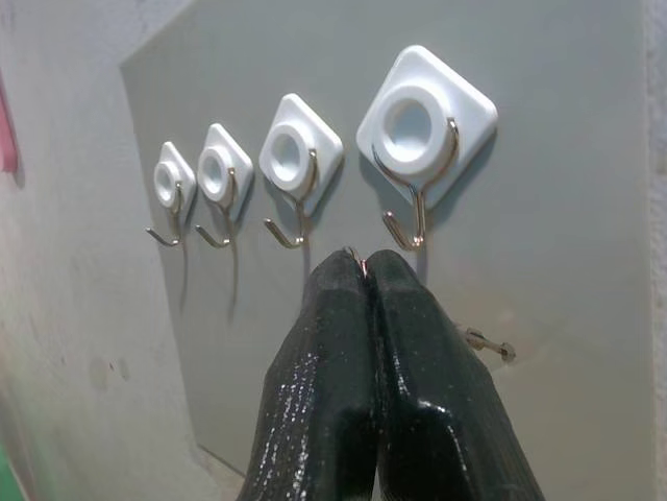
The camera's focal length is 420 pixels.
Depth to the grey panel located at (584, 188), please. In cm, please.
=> 10.8 cm
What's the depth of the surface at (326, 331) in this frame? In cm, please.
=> 6.6 cm
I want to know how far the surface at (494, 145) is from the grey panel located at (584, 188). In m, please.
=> 0.027 m
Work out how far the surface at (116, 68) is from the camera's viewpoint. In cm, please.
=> 29.9 cm
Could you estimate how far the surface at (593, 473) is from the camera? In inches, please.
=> 4.7 in
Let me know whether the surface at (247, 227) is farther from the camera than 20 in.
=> no
